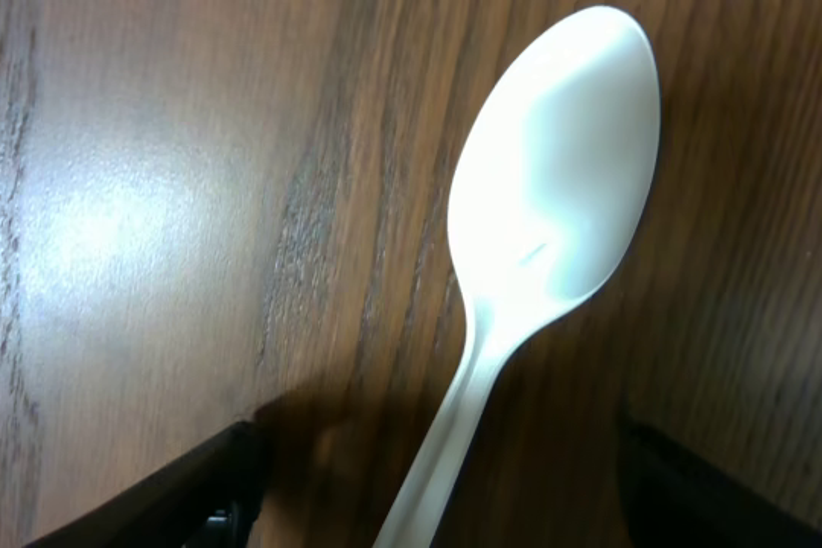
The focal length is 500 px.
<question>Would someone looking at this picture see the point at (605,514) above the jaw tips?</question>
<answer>no</answer>
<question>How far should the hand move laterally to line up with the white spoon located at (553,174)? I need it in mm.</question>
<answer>right by 23</answer>
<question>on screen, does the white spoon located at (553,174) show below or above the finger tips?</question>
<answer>above</answer>
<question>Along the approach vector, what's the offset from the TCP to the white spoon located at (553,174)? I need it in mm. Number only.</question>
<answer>21</answer>
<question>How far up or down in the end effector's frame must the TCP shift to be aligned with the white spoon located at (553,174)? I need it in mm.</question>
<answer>up by 48</answer>
